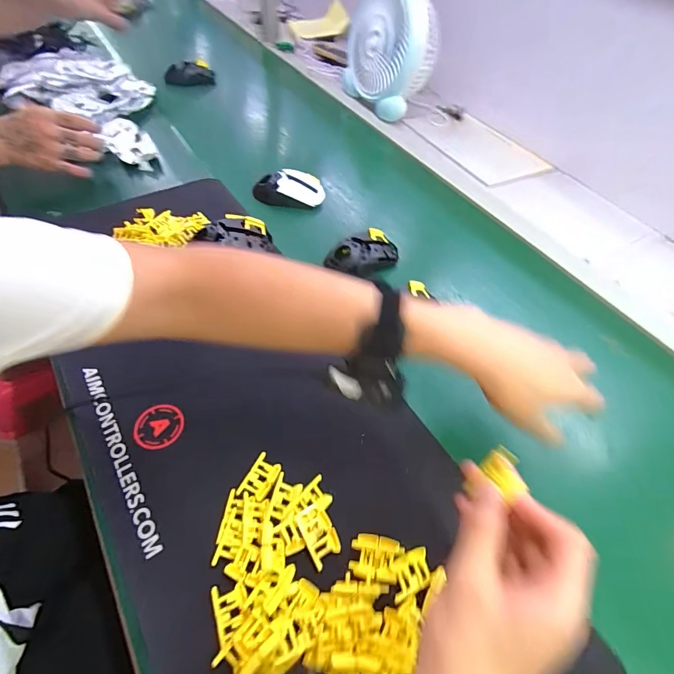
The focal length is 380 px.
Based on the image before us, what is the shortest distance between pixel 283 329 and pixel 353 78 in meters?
0.894

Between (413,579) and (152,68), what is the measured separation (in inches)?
49.05

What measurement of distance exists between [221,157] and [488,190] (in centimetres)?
76.7

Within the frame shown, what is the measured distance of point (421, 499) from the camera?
0.419 meters

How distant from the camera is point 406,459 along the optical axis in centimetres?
42.4

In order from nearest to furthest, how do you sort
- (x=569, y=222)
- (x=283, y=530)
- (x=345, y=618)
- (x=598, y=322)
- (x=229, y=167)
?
(x=345, y=618) → (x=283, y=530) → (x=598, y=322) → (x=569, y=222) → (x=229, y=167)

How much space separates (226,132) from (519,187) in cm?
78.5

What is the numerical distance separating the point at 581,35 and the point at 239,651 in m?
1.239

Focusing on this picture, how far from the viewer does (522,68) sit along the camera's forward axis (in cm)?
95.7

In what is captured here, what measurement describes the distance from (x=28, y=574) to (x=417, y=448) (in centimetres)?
42.6

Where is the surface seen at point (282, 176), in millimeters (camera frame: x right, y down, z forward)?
(-91, -270, 637)

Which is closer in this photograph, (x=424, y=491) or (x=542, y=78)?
(x=424, y=491)

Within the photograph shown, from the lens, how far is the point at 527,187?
80.5cm

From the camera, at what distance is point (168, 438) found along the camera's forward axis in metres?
0.382

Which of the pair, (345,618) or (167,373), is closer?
(345,618)

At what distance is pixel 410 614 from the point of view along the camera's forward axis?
0.302 meters

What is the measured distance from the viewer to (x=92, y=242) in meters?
0.241

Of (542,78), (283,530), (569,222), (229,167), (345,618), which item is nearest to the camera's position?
(345,618)

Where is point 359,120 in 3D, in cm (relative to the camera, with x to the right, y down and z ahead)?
(5.4, -52.0, 91.0)

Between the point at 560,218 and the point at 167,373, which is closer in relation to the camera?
the point at 167,373

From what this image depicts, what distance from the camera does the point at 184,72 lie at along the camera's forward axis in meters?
0.919

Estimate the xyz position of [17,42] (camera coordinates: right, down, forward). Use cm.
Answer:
(-76.6, -70.7, 90.9)

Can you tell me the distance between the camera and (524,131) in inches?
40.36
